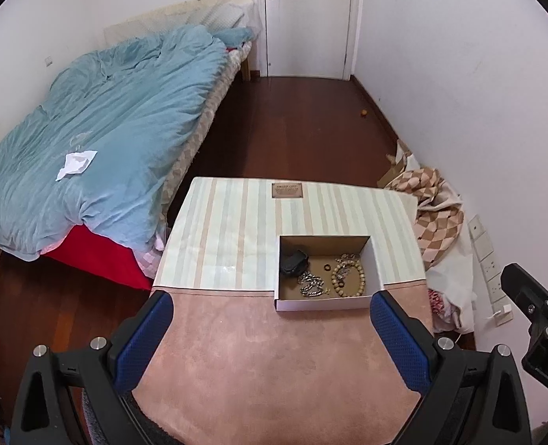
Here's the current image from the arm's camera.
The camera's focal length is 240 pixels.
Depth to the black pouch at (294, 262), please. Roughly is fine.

around 42cm

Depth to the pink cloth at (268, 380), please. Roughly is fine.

around 34cm

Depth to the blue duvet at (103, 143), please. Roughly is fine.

around 47cm

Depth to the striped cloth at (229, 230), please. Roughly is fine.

around 52cm

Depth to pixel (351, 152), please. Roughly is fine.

around 140cm

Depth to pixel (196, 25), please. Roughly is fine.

around 127cm

